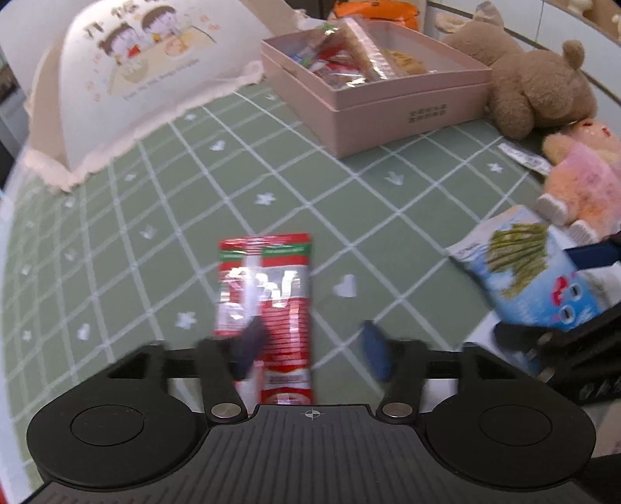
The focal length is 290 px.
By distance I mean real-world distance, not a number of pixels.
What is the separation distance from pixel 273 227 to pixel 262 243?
0.02m

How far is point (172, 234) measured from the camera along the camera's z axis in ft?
0.71

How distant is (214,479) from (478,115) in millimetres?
364

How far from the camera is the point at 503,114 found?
227 millimetres

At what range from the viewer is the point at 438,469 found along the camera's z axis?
0.131 ft

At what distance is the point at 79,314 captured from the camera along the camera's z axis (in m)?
0.19

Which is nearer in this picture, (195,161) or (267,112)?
(195,161)

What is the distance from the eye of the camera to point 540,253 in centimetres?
15.7

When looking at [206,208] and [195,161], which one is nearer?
[206,208]

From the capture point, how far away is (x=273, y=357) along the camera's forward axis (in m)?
0.15

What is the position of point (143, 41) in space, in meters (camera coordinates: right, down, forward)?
(-0.235, -0.301, 0.268)

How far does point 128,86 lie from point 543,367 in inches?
19.38

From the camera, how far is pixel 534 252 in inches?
6.23

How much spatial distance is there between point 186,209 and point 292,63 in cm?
16.8

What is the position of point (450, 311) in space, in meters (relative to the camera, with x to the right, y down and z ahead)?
(0.087, 0.035, 0.164)

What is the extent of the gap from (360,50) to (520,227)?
0.24 meters

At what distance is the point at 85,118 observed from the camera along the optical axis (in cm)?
27.4

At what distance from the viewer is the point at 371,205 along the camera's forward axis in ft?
0.69

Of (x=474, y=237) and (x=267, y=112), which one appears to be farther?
(x=267, y=112)

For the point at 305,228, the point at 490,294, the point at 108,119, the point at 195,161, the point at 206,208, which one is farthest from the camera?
the point at 108,119

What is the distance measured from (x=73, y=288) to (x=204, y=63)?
0.33 metres

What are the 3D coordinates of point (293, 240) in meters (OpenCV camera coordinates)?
(-0.012, -0.010, 0.194)

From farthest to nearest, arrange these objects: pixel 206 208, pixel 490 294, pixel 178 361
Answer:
pixel 206 208, pixel 490 294, pixel 178 361
